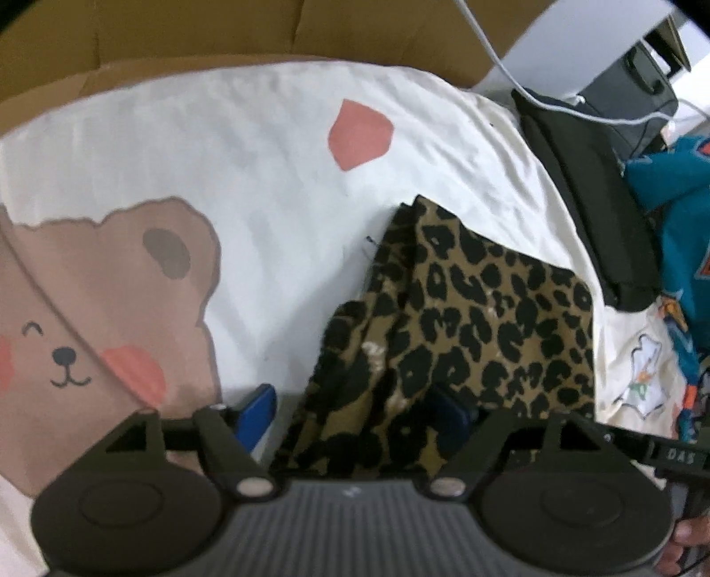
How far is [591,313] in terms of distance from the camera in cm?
18.8

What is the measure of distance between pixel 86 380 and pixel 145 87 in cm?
18.6

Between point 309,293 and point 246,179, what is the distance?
2.86 inches

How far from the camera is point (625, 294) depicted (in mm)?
263

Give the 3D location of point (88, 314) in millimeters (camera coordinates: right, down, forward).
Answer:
(-127, 4, 120)

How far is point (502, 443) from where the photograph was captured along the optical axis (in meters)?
0.07

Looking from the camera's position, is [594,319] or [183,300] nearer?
[183,300]

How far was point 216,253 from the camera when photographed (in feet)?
0.50

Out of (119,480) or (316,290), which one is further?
(316,290)

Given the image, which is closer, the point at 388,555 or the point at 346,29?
the point at 388,555

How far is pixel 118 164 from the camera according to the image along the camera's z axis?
0.14m

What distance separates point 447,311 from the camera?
0.16 meters

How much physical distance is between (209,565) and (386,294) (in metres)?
0.13

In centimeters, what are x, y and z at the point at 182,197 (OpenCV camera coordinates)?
(-9.0, -5.7, 15.0)

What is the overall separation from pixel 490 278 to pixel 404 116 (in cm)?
15.0

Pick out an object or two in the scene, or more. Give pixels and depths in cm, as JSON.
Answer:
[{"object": "dark bag", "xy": [590, 200], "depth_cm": 26.1}]

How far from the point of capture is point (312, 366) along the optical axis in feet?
0.52

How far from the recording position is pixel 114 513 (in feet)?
0.13
